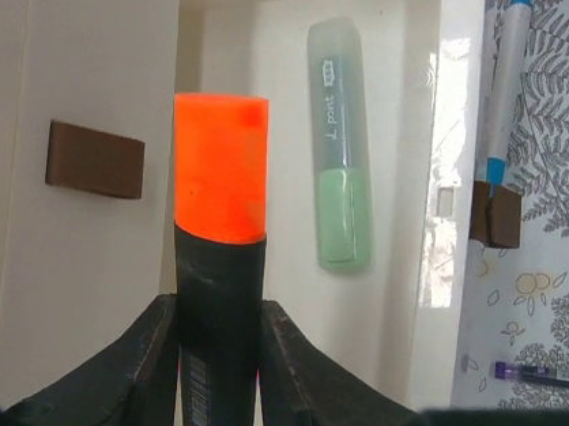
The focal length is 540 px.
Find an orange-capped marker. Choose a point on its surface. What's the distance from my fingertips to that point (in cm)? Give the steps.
Where the fingertips would meet: at (218, 310), depth ≈ 14.9 cm
Orange-capped marker: at (221, 131), depth ≈ 11.7 cm
Forward = object depth - fingertip depth = 11.7 - 14.9 = -3.2 cm
Right of the fingertips ≈ 0.1 cm
Down from the fingertips ≈ -4.3 cm
Straight-line distance = √(forward² + right² + down²) = √((-3.2)² + 0.1² + (-4.3)²) = 5.4 cm
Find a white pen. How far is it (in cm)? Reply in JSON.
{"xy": [516, 17], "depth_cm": 28.9}
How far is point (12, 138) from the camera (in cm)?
15.4
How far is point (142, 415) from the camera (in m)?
0.079
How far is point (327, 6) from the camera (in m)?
0.265
